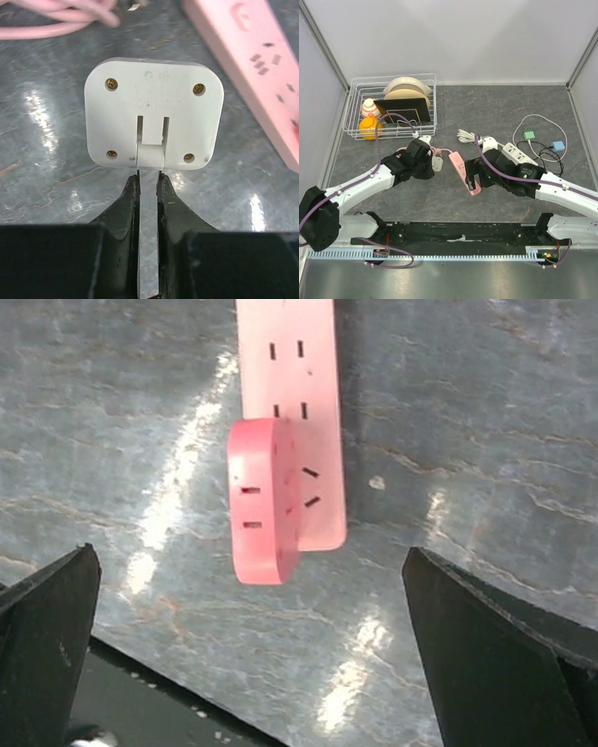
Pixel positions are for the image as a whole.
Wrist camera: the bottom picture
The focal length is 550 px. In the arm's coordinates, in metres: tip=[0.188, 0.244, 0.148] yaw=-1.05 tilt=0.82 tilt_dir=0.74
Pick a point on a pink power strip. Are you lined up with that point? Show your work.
Pink power strip: pixel (286, 317)
Going straight down, the gripper lands at: (290, 527)
Error right in the picture: about -0.009 m
Error up in the picture: about 0.089 m
Picture right, in the arm's axes = (cos(yaw), sin(yaw)) = (cos(-1.05), sin(-1.05)) = (0.498, -0.867)
Picture up, in the arm's axes = (-sin(yaw), cos(yaw)) = (0.867, 0.498)
Move = error right * picture right + error up * picture up = -0.009 * (0.498, -0.867) + 0.089 * (0.867, 0.498) = (0.073, 0.052) m
Goal = tip + move = (0.188, 0.244) + (0.073, 0.052) = (0.261, 0.296) m
Length of the move = sqrt(0.073^2 + 0.052^2) = 0.090 m
Lined up (within 0.02 m)? 0.090 >= 0.02, so no
